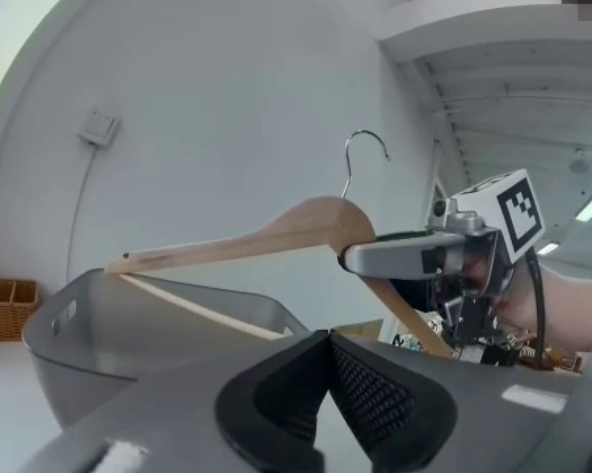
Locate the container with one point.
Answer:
[91, 337]

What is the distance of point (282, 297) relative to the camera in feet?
2.665

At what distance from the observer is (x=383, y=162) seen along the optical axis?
3.549 ft

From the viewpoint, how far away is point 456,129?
59.98 inches

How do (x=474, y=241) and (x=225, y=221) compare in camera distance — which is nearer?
(x=474, y=241)

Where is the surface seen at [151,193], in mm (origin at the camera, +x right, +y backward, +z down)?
(-397, -490, -115)

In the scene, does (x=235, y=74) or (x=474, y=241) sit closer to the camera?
(x=474, y=241)

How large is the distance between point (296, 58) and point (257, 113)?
315mm

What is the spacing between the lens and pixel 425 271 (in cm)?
13.0

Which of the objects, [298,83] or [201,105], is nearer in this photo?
[201,105]

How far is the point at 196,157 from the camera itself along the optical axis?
54.0 cm

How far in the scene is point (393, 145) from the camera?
1.120 metres

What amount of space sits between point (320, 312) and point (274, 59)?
1119 millimetres

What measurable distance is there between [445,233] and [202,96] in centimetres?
69.1

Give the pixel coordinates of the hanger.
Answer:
(274,231)

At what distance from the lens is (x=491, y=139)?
53.39 inches

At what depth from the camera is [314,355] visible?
8.7 cm

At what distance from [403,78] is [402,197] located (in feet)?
2.996

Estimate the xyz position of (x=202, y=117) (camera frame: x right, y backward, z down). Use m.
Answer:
(-0.285, -0.525, -0.349)
